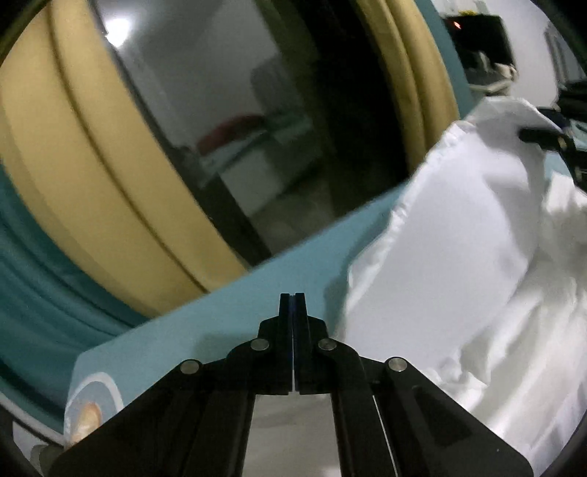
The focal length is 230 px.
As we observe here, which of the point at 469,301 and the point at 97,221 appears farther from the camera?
the point at 97,221

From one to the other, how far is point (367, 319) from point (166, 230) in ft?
0.79

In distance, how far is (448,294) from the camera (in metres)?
0.15

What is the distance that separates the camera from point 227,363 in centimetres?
6.7

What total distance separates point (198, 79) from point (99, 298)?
21.53 inches

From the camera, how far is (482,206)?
189 millimetres

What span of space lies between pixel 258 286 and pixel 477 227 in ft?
0.84

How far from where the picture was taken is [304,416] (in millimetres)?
138

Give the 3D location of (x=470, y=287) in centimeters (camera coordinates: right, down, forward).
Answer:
(15.8, 4.0, 14.8)

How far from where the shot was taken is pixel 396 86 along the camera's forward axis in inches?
20.56

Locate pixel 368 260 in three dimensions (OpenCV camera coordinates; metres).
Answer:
(0.070, 0.017, 0.192)

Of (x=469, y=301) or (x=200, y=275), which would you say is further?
(x=200, y=275)

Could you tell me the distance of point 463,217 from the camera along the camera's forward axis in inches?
7.53

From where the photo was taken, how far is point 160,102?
1.196 ft

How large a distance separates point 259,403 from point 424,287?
173mm

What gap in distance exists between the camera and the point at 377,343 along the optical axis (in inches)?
6.10

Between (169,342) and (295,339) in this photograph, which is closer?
(295,339)

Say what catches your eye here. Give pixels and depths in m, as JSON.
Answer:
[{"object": "white garment", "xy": [459, 257], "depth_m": 0.169}, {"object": "teal bed", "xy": [235, 316], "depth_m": 0.243}]
